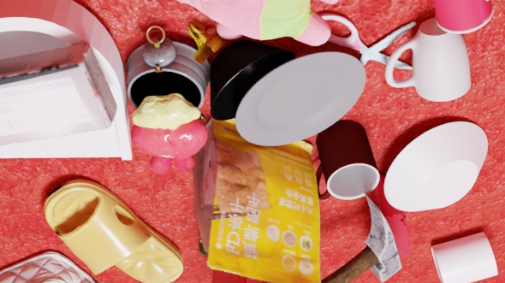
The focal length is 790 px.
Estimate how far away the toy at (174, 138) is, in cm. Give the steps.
Opposite edges: (166, 94), (166, 172)
Actual size ≈ 9.5 cm
Size in pixels = 172 - 94 = 78 px
Depth = focal length × actual size / size in pixels = 790 × 9.5 / 78 = 96.2 cm
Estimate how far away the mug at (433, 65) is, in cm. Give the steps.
Opposite edges: (385, 69), (470, 69)
Actual size ≈ 10.7 cm
Size in pixels = 470 - 385 = 85 px
Depth = focal length × actual size / size in pixels = 790 × 10.7 / 85 = 99.4 cm
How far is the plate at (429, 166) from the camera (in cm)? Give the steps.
Opposite edges: (389, 203), (484, 132)
Actual size ≈ 17.5 cm
Size in pixels = √((484 - 389)² + (203 - 132)²) = 119 px
Depth = focal length × actual size / size in pixels = 790 × 17.5 / 119 = 116.2 cm
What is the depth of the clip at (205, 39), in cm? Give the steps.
Opposite edges: (188, 24), (223, 47)
Actual size ≈ 4.9 cm
Size in pixels = √((223 - 188)² + (47 - 24)²) = 42 px
Depth = focal length × actual size / size in pixels = 790 × 4.9 / 42 = 92.2 cm
